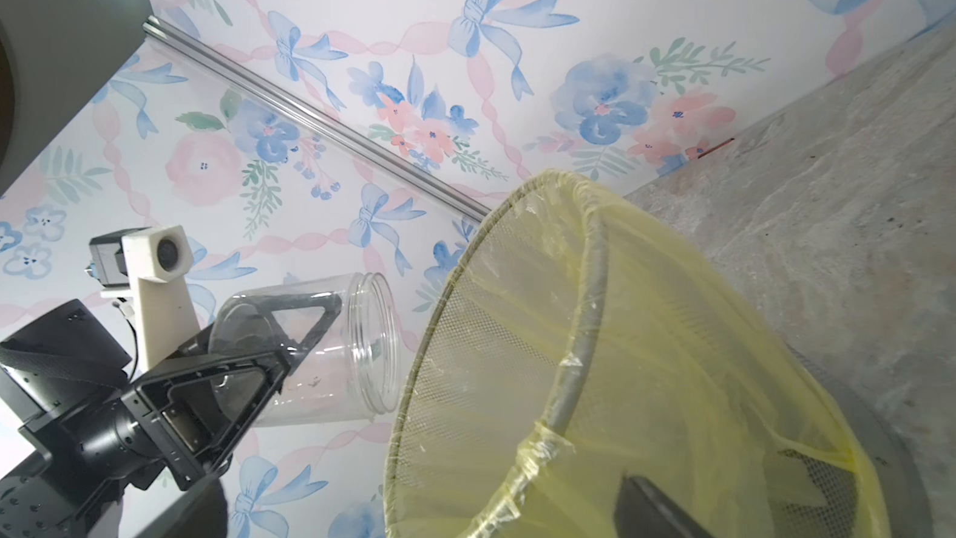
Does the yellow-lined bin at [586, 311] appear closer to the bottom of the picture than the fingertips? no
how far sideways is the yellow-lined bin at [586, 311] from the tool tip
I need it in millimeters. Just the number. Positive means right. 68
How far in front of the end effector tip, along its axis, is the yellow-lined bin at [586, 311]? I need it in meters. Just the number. 0.092
